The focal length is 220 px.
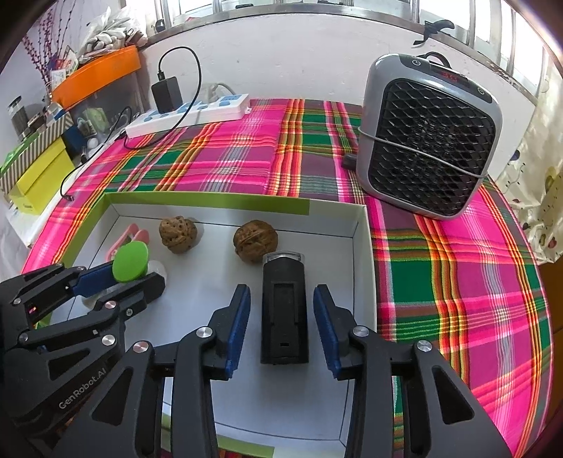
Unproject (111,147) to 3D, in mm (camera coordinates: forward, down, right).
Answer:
(330, -176, -357)

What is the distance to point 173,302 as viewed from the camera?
0.131 meters

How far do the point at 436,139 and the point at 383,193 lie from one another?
0.066m

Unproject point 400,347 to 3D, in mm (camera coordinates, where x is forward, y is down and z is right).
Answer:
(67, 46, 47)

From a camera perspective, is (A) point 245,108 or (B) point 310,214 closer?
(B) point 310,214

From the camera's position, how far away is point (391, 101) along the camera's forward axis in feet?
0.381

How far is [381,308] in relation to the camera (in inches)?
4.93

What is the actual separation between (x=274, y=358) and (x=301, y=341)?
0.016 metres

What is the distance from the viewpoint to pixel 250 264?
14.8cm

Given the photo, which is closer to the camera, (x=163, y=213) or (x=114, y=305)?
(x=114, y=305)

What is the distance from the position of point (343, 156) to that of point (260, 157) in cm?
9.5

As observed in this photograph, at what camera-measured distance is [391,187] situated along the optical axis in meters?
0.160

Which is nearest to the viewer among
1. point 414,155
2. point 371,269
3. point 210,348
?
point 210,348

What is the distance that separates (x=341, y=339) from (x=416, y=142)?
0.141 metres

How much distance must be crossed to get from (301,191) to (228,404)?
0.176 meters

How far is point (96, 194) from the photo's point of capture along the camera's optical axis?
22.4cm

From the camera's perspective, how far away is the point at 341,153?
0.237 meters

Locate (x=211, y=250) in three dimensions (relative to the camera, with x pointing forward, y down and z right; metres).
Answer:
(0.157, 0.016, -0.053)

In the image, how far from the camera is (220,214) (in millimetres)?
160

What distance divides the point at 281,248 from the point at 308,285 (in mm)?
35

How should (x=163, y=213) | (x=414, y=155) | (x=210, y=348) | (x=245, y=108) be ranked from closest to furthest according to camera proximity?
(x=210, y=348), (x=414, y=155), (x=163, y=213), (x=245, y=108)

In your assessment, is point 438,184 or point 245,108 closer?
point 438,184

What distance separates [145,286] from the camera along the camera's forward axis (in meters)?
0.114
